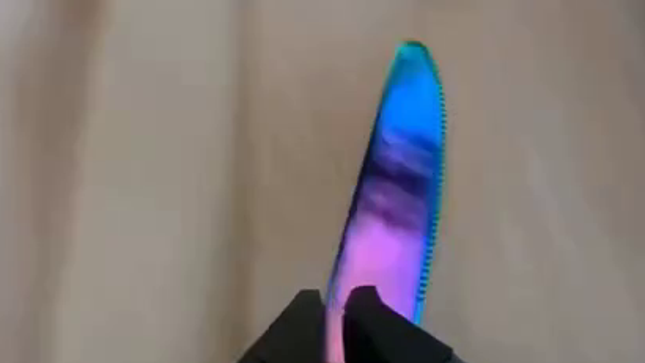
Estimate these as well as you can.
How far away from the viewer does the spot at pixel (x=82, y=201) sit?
0.110 m
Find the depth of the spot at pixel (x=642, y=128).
0.110 m
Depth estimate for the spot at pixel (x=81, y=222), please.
0.108 m
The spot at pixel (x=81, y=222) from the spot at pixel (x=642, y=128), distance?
0.121 m
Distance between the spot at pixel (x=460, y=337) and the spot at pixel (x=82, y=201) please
0.085 m
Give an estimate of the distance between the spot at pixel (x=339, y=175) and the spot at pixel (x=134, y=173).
0.046 m
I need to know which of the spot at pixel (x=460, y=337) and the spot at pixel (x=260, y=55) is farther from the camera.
the spot at pixel (x=260, y=55)
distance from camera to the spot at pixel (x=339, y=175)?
0.109 m
